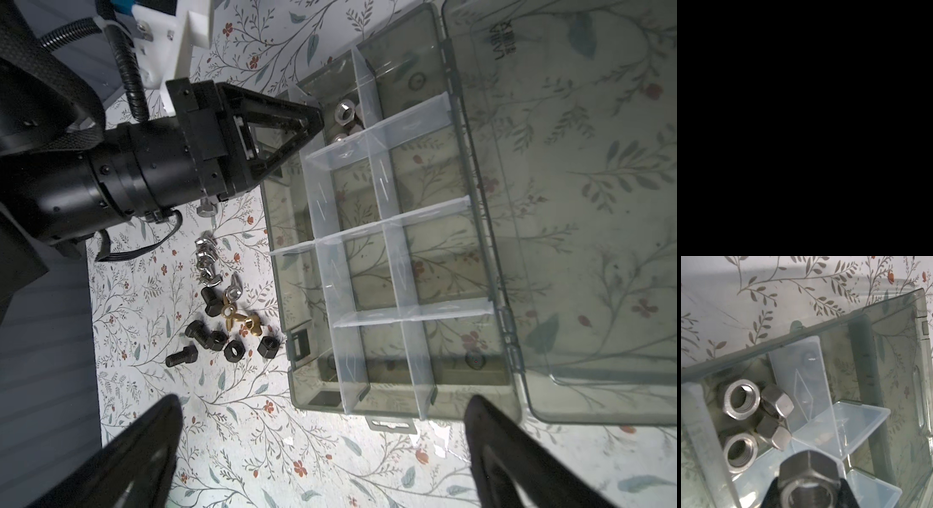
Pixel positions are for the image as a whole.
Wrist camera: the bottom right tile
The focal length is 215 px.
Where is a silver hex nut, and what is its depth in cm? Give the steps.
Position in the image: (810, 469)
Edges: (777, 476), (837, 492)
Span in the image = √((837 - 777)² + (492 - 476)²) = 62 px
Physical span ≈ 2.5 cm
Distance from the camera = focal length · physical span / span in the image = 215 · 2.5 / 62 = 8.7 cm
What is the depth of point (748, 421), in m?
0.150
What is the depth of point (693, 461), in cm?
13.0
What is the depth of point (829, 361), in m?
0.204
